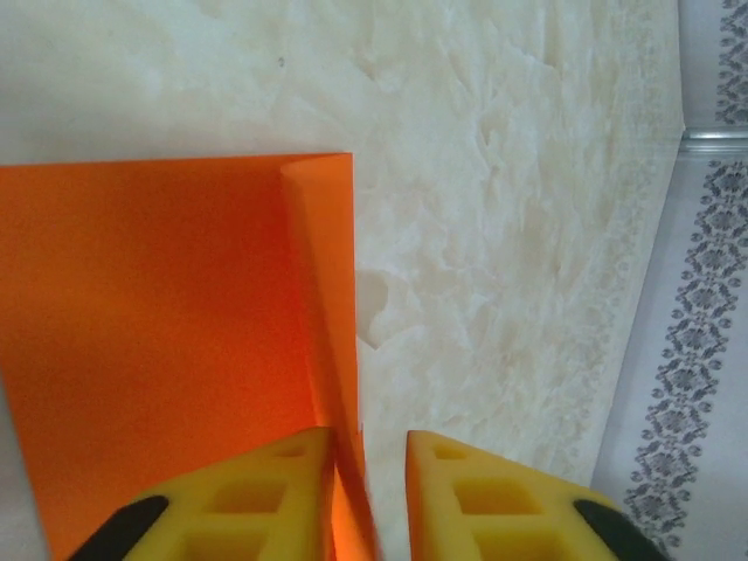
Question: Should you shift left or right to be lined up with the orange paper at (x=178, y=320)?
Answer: Left, judging by the image.

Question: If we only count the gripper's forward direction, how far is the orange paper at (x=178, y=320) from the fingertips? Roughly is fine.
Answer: 0.02 m along the approach axis.

